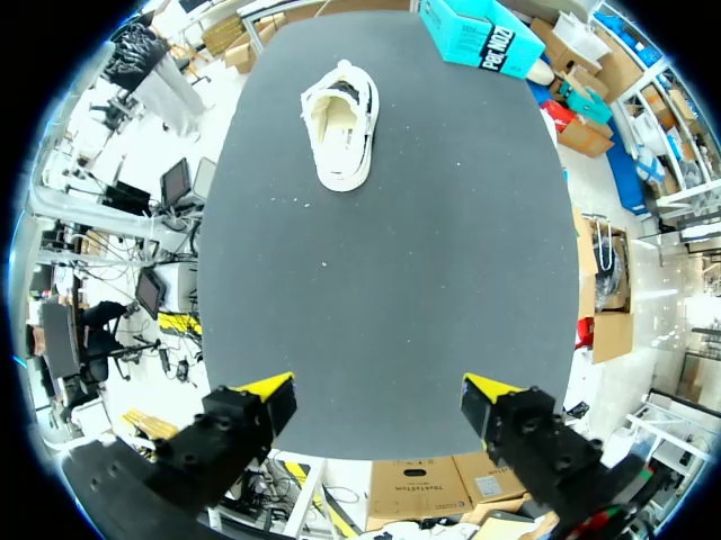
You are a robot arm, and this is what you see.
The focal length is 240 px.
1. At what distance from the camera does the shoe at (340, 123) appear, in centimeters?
31.1 cm.
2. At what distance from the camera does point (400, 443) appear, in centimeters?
32.6 cm.
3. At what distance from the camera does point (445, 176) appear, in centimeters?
32.8 cm.
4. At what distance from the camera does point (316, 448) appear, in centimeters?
32.8 cm.
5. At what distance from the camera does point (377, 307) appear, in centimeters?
32.9 cm.
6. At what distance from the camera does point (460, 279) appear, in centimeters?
32.7 cm.
